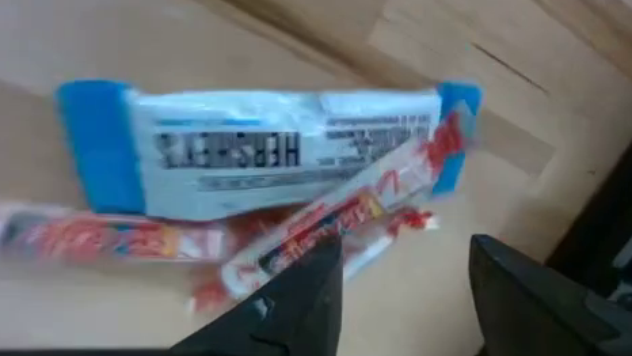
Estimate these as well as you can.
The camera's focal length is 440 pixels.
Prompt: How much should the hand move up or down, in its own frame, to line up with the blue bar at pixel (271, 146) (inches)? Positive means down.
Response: -1.1

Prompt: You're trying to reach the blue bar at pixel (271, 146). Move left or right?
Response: left

